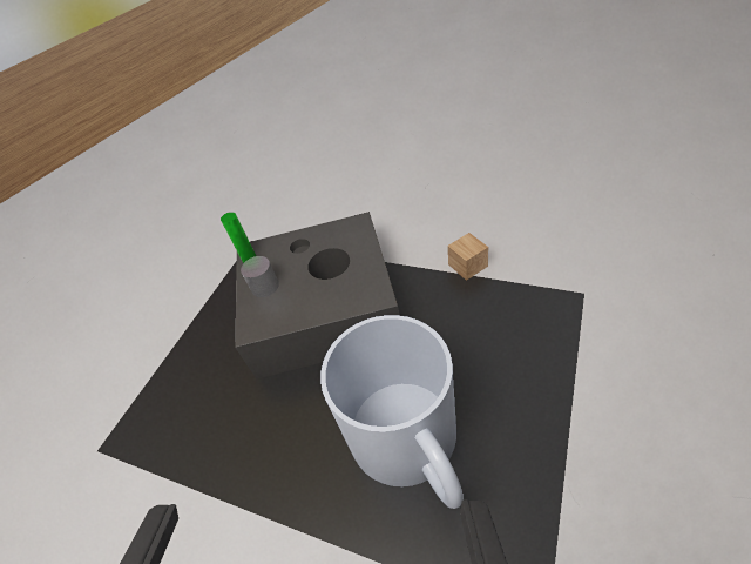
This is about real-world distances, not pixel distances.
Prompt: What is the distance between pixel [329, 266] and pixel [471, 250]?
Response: Around 13.4 cm

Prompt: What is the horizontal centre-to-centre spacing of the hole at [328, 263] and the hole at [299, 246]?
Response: Around 4.0 cm

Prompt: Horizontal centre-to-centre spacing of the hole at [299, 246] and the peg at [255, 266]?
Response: Around 5.4 cm

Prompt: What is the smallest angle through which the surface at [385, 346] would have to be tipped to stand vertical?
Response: Around 0°

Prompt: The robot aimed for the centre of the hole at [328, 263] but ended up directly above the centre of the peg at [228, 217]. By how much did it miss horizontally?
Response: Around 7.9 cm

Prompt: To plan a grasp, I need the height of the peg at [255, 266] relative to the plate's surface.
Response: Around 2.6 cm

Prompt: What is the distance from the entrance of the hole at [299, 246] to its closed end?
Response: Around 0.9 cm

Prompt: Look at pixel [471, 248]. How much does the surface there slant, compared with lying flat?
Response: Around 1°

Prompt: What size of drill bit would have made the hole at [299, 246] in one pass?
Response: Around 2.0 cm

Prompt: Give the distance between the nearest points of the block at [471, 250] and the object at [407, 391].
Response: Around 11.9 cm

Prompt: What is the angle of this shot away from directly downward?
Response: Around 43°

